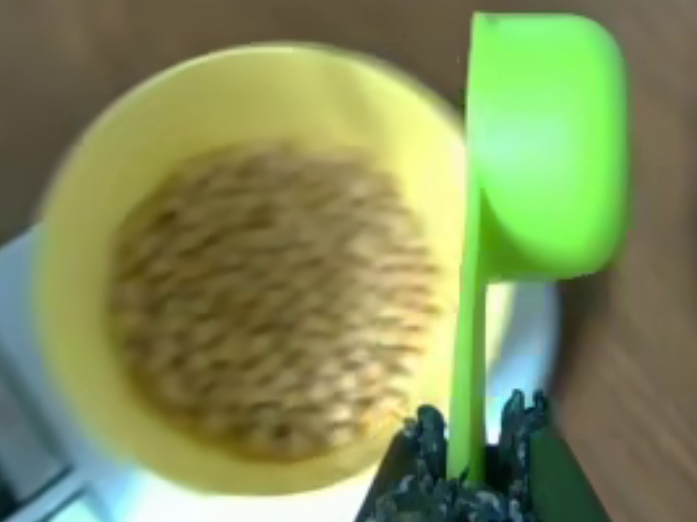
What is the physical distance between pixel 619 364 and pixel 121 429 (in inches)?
6.59

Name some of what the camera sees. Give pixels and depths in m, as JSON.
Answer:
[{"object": "bowl", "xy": [95, 212], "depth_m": 0.239}, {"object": "green scoop", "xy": [544, 144], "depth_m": 0.110}]

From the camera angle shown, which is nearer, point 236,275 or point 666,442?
point 236,275

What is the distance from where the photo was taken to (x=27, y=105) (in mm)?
324

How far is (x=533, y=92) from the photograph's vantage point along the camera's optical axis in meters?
0.111

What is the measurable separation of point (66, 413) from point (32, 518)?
31 millimetres

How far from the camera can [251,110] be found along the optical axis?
0.820 feet

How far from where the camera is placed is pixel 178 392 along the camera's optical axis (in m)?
0.242

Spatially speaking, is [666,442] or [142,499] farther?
[666,442]

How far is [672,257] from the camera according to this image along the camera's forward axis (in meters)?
0.301

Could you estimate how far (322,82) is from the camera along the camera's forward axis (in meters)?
0.239

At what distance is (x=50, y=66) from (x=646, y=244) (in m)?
0.232

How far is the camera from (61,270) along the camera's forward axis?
0.749 ft

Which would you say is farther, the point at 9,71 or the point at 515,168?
the point at 9,71

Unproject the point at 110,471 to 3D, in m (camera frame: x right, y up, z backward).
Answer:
(-0.069, -0.062, -0.266)

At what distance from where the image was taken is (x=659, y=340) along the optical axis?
11.56 inches

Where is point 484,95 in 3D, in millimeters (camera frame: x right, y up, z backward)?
(18, 22, -112)

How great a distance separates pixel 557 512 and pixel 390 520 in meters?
0.016
